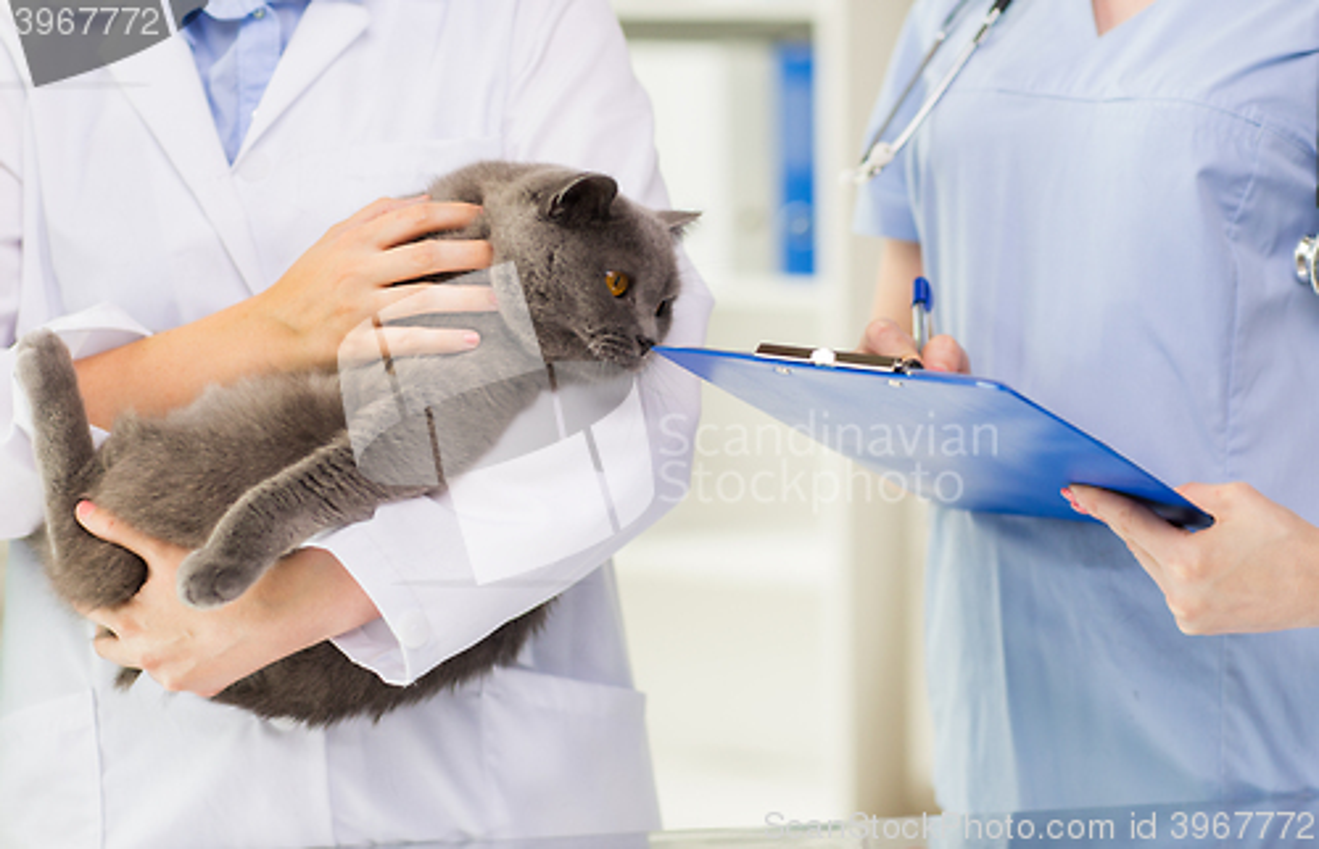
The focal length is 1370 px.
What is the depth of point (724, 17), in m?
1.141
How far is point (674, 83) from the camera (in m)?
1.101
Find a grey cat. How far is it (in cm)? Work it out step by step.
Position in the image: (373, 452)
Endpoints: (67, 599), (695, 214)
Size in pixels = sqrt((695 - 67)**2 + (599 - 214)**2) = 737 px
Real size ~ 46.8 cm
Depth = focal length * real size / size in pixels = 1370 * 46.8 / 737 = 87.0 cm
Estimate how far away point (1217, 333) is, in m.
1.006
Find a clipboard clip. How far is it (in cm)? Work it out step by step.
Position in the image: (840, 359)
Endpoints: (755, 349), (921, 367)
Size in pixels = sqrt((921 - 755)**2 + (367 - 349)**2) = 167 px
Real size ~ 9.5 cm
Depth = focal length * real size / size in pixels = 1370 * 9.5 / 167 = 77.9 cm
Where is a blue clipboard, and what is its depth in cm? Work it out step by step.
Position in the image: (935, 431)
Endpoints: (660, 351), (1209, 520)
Size in pixels = sqrt((1209 - 660)**2 + (520 - 351)**2) = 574 px
Real size ~ 35.1 cm
Depth = focal length * real size / size in pixels = 1370 * 35.1 / 574 = 83.8 cm
